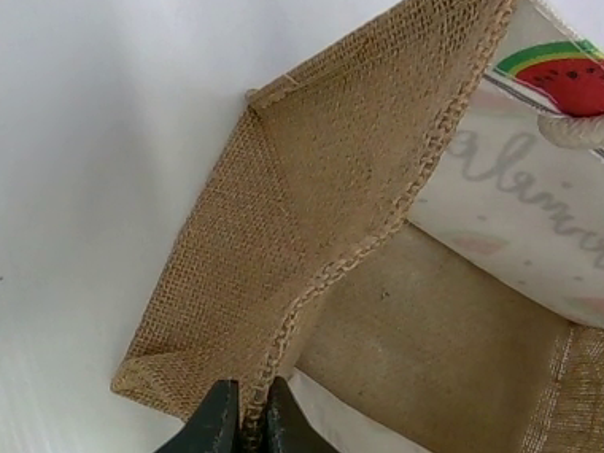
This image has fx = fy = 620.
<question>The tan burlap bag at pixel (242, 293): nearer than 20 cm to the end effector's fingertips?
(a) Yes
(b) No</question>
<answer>(a) Yes</answer>
